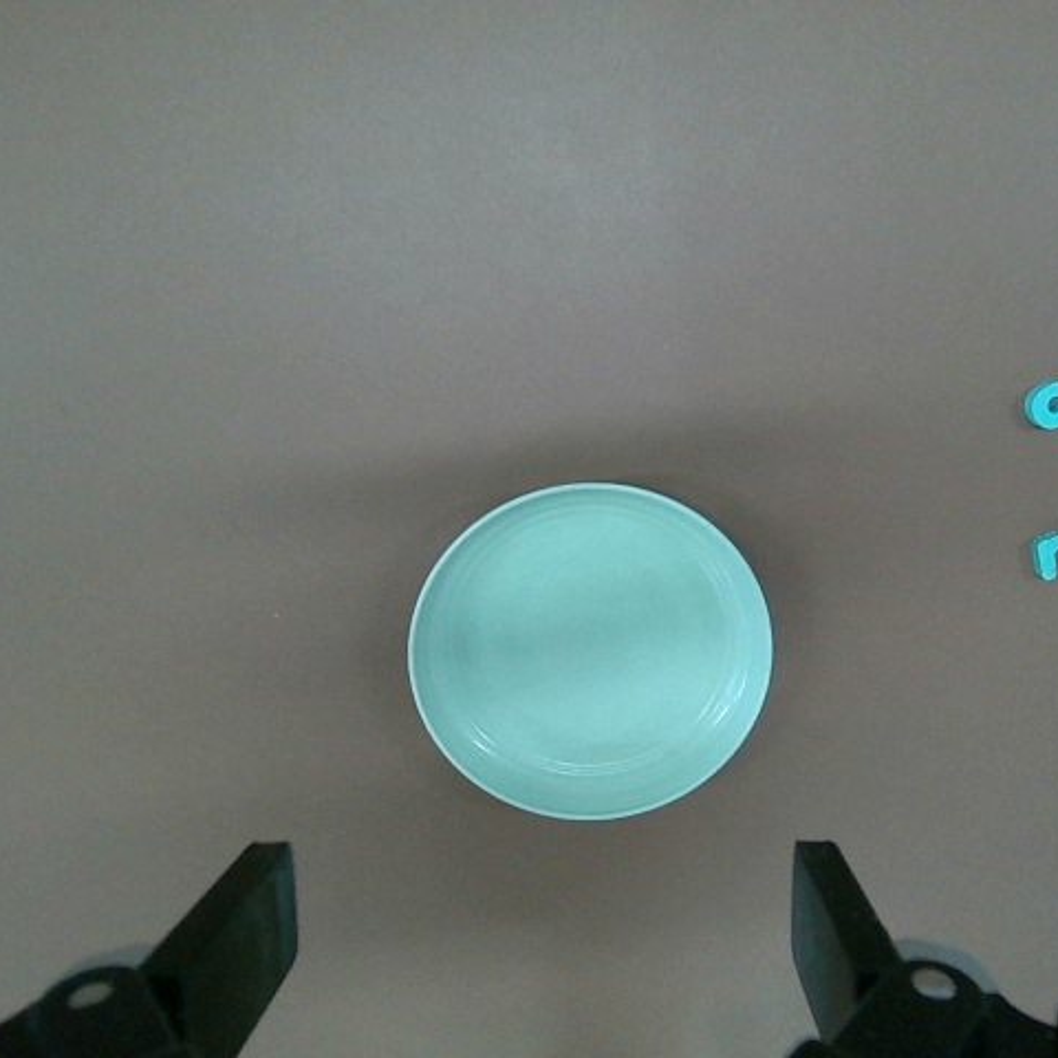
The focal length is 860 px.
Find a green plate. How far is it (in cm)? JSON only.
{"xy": [589, 649], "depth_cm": 48.3}
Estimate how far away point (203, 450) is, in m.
0.446
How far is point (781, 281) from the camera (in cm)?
44.0
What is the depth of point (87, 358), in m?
0.431
